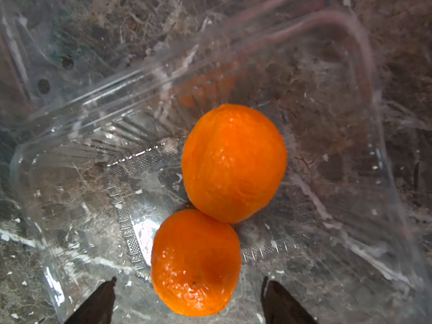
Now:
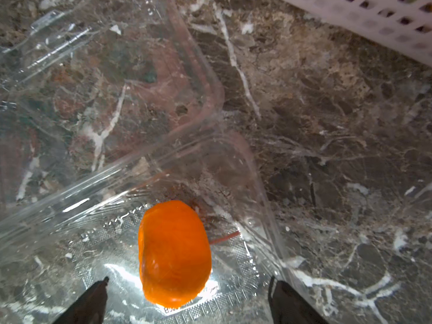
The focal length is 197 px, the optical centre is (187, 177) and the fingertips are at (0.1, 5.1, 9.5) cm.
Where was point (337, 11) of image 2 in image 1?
out of view
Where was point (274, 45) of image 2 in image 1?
out of view
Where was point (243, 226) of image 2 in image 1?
[321, 201]
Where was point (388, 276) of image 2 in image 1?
out of view
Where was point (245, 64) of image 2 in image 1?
[361, 3]
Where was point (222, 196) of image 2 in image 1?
[303, 164]
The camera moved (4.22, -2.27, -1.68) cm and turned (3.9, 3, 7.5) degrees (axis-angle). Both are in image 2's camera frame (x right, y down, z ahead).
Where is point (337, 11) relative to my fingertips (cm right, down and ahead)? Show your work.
Same point in image 1: out of view, so can't triangulate
Depth by eye ≈ 12.3 cm
Right of the camera ≈ 9.3 cm
Down from the camera ≈ -9.7 cm
From the fingertips = (right, down, depth) - fingertips = (9.3, -9.7, 12.3) - (0.1, 5.1, 9.5) = (9.2, -14.8, 2.8) cm
Is that point where the fingertips would close? no
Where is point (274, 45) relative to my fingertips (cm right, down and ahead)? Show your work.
Same point in image 1: out of view, so can't triangulate
Depth by eye ≈ 14.5 cm
Right of the camera ≈ 6.4 cm
Down from the camera ≈ -9.1 cm
From the fingertips = (right, down, depth) - fingertips = (6.4, -9.1, 14.5) - (0.1, 5.1, 9.5) = (6.3, -14.2, 5.0) cm
Is that point where the fingertips would close? no
